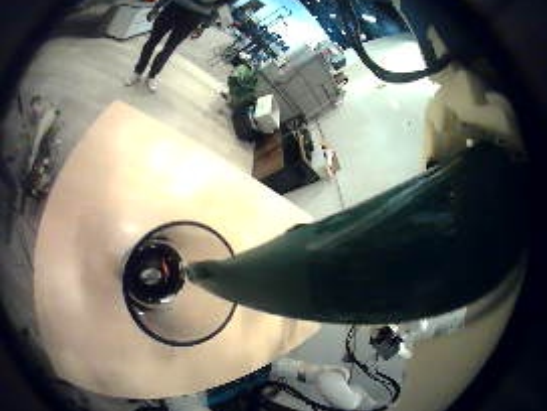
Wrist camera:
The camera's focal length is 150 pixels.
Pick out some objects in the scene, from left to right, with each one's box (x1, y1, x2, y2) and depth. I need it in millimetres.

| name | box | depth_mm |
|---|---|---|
| white box | [253, 95, 280, 133] | 1533 |
| grey cabinet | [257, 46, 342, 121] | 1550 |

